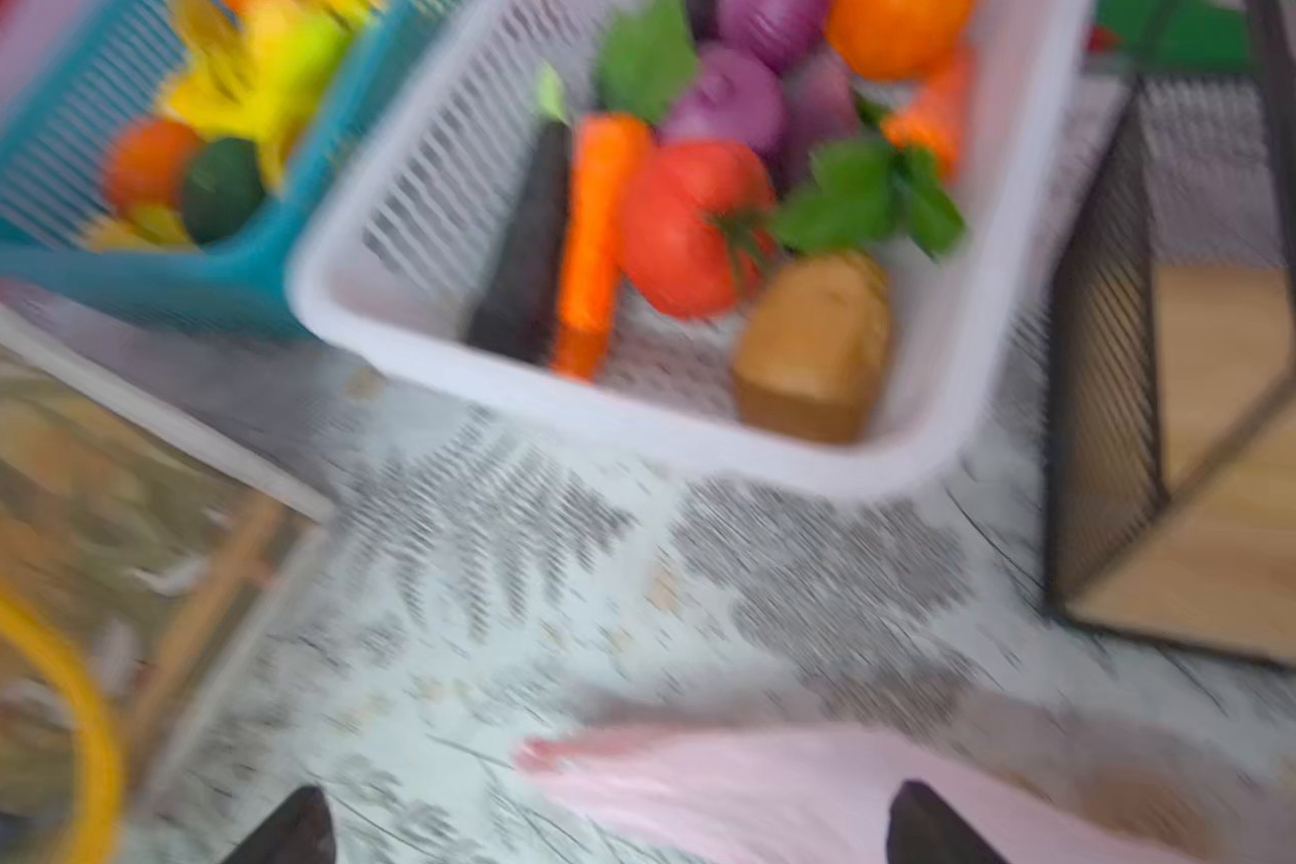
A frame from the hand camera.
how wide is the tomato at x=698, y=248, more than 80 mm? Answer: nope
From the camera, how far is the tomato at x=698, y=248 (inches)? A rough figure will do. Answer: approx. 11 in
